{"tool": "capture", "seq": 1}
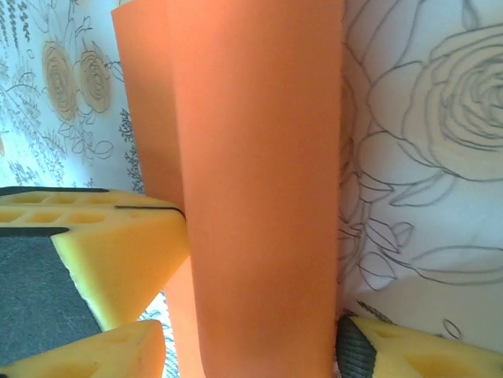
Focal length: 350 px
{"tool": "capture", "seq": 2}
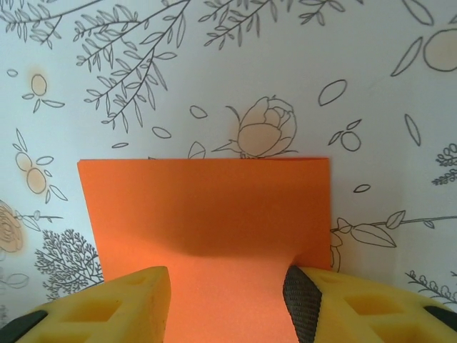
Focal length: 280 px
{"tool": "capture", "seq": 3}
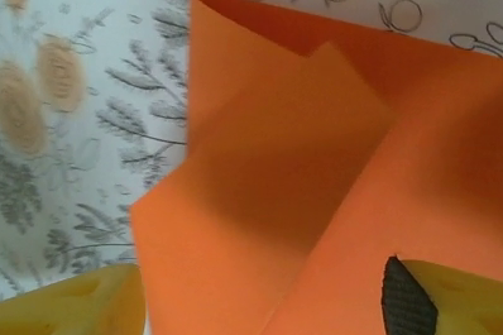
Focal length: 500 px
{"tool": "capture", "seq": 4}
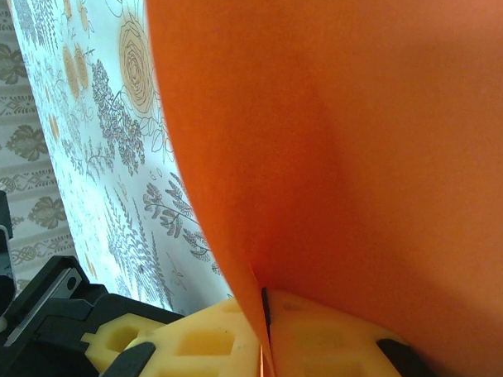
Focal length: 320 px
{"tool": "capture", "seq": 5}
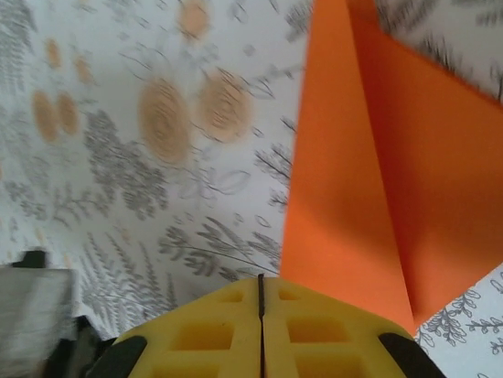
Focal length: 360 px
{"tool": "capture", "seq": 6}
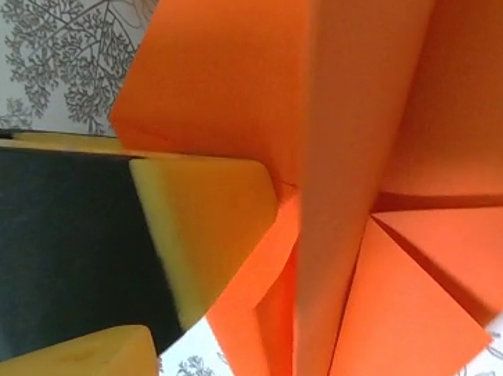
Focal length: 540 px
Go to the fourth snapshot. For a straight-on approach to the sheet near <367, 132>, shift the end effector 2.0 cm right and 5.4 cm up.
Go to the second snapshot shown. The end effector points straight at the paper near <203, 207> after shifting 1.0 cm left and 2.0 cm up.
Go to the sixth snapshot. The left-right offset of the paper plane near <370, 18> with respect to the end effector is 0.7 cm right.
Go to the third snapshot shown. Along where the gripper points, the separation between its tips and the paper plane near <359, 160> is 1.9 cm.
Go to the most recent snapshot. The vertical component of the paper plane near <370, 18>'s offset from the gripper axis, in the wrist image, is 4.9 cm up.
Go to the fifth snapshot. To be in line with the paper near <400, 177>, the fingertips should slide 3.8 cm right.
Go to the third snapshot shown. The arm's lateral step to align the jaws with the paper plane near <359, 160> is 2.0 cm right.
